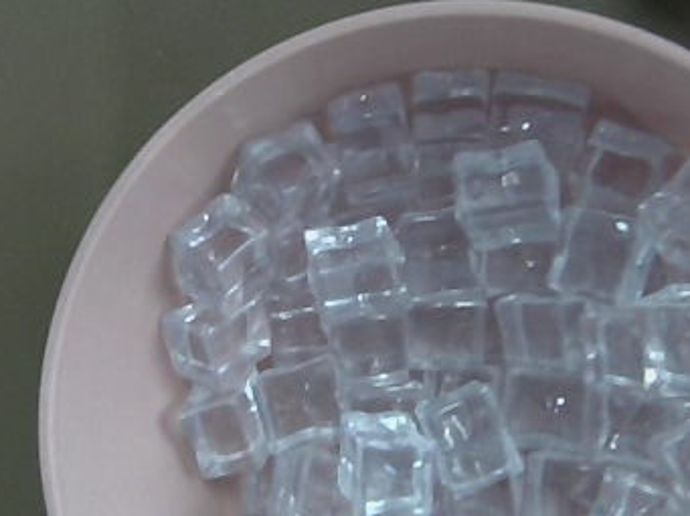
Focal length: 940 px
**Which of these two is further from the camera: point <41, 92>, the ice at <506, 405>? Use a full sentence.**
Looking at point <41, 92> and the ice at <506, 405>, the one further back is point <41, 92>.

**What depth would a depth sensor at the camera report for point <610, 365>? Round it. Use a full sentence.**
The photo places point <610, 365> at a depth of 24 cm.

**distance camera point <191, 387>
Round it. Use a full sentence.**
By my estimate, point <191, 387> is 27 cm from the camera.

**Please compute the straight-line distance between the ice at <506, 405> and point <610, 365>. Round it. Use a full sentence.**
The Euclidean distance from the ice at <506, 405> to point <610, 365> measures 3 cm.

**Find the distance between point <626, 336> and point <41, 92>. Round it. Use a full sentence.**
As the crow flies, point <626, 336> to point <41, 92> is 21 cm.

